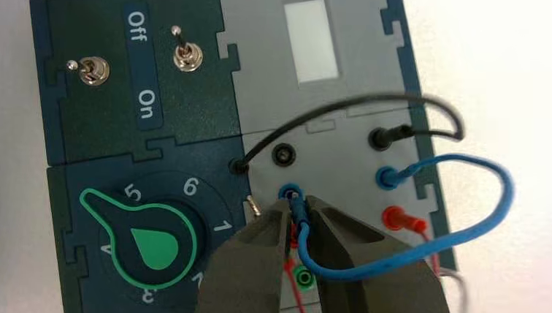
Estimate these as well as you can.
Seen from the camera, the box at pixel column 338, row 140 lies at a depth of 178 mm.
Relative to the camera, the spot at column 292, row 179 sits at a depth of 176 mm.
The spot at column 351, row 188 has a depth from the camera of 176 mm.
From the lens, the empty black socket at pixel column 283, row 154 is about 175 mm away.
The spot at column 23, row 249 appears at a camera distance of 252 mm.
